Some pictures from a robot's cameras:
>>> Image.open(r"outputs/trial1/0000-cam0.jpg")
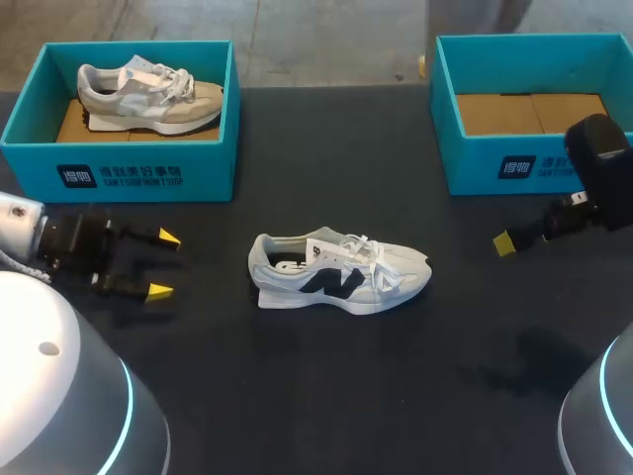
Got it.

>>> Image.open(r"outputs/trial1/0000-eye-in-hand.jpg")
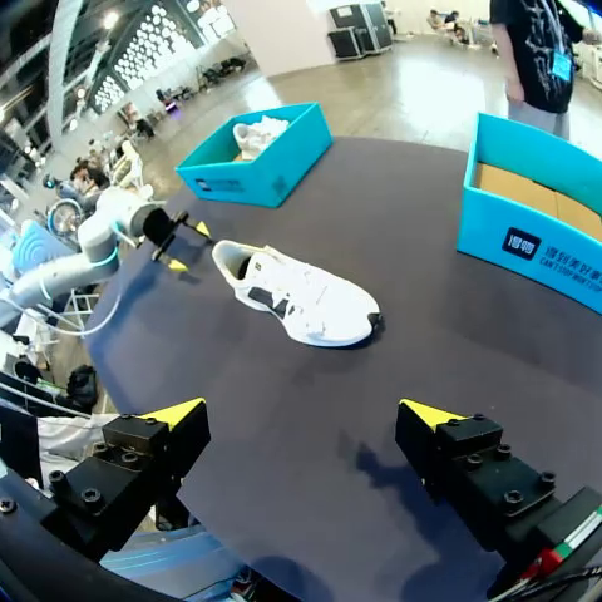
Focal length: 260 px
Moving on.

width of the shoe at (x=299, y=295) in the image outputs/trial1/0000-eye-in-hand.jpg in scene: 10.2 centimetres
